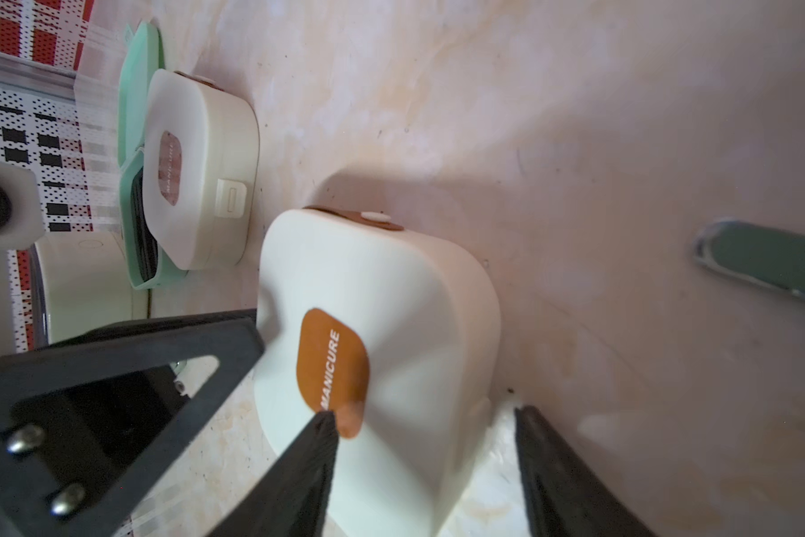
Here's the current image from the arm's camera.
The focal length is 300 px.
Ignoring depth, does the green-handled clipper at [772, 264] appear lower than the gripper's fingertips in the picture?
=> no
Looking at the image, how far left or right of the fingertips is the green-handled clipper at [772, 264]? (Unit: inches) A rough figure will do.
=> 3 right
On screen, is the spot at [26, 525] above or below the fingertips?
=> below
